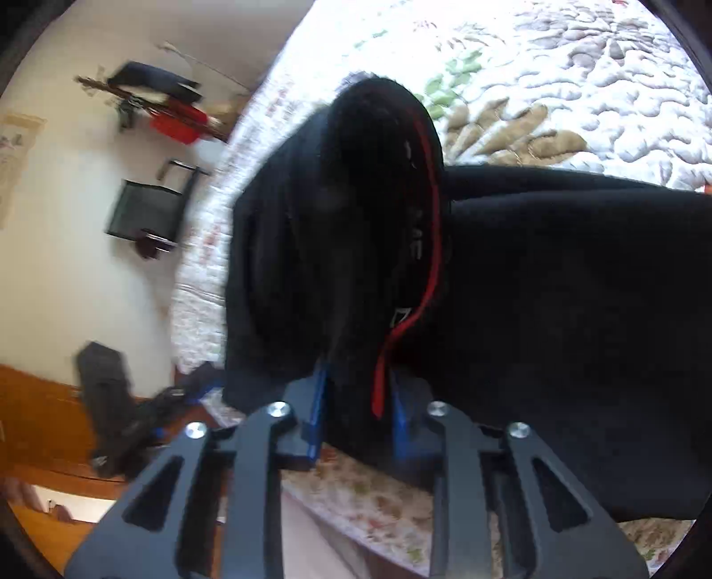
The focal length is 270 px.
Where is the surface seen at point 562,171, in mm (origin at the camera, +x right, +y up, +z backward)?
(107, 63, -103)

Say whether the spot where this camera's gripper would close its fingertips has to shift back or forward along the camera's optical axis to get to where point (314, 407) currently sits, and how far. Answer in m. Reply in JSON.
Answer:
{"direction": "back", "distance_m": 0.044}

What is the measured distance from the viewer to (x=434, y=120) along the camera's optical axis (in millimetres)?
179

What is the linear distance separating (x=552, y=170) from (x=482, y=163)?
51 millimetres

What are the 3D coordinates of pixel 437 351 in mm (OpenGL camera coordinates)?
(42, -31, -139)

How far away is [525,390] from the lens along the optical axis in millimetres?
106

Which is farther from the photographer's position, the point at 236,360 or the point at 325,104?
the point at 325,104

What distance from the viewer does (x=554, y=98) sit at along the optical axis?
4.43 inches

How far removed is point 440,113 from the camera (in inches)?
6.96

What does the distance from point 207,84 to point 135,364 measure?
2298 millimetres

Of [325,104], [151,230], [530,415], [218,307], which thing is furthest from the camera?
[151,230]

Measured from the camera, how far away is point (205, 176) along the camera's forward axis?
143.8cm

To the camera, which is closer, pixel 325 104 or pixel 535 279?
pixel 535 279

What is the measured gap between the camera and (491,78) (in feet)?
0.49

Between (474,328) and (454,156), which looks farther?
(454,156)

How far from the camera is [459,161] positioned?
0.16 m

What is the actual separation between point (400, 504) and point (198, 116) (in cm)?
222.9

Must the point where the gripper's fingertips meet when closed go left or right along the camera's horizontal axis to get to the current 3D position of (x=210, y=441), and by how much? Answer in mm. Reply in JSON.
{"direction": "left", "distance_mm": 46}

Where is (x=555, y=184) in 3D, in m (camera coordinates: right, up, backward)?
(0.102, 0.056, -0.106)

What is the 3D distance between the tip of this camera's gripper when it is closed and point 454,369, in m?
0.05

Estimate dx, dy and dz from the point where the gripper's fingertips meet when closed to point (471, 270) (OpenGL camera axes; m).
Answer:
(0.058, 0.048, -0.005)

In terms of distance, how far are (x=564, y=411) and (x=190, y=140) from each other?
2.28 metres

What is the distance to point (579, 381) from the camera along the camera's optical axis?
0.09 metres

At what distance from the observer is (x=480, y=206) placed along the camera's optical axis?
0.13 m

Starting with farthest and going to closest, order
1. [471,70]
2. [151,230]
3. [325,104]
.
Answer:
[151,230] → [325,104] → [471,70]

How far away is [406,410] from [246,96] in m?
2.61

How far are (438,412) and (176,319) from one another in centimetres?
62.4
